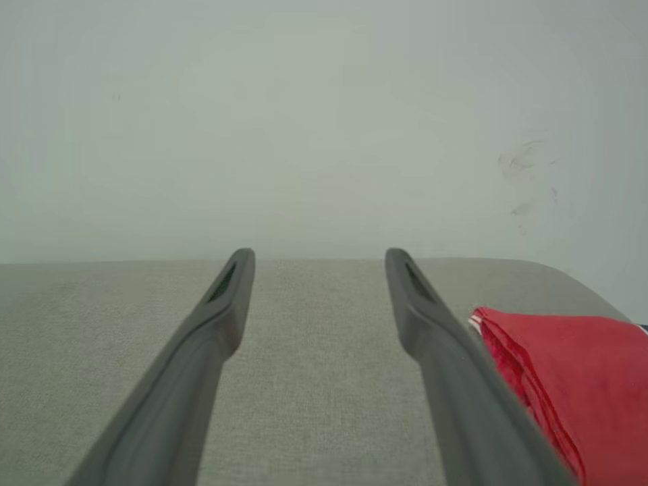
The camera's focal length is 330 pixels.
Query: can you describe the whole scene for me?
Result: a gripper's two dark fingers extend over a mostly empty grey surface, with a pale wall behind it. a folded piece of red fabric sits at the lower right, partly cut off by the frame. the wall has a few scuff marks on the right side.
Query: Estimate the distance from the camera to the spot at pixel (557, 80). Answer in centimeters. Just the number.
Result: 53.6
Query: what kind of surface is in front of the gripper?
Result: a plain grey fabric-like surface
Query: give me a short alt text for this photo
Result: two dark gripper fingers reach over a grey surface with folded red fabric at the right edge.
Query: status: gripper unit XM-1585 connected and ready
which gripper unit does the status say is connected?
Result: the connected gripper unit is XM-1585.
